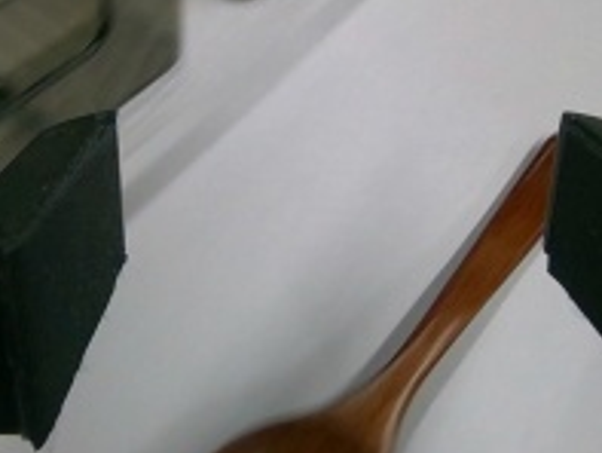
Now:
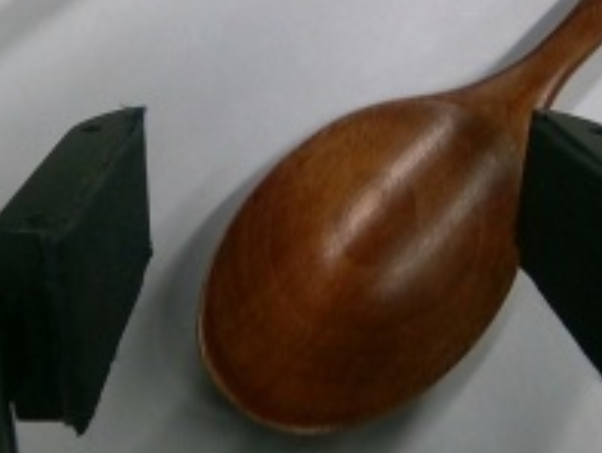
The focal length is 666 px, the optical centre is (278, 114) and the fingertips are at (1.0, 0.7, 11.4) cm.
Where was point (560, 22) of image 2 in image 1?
[411, 333]
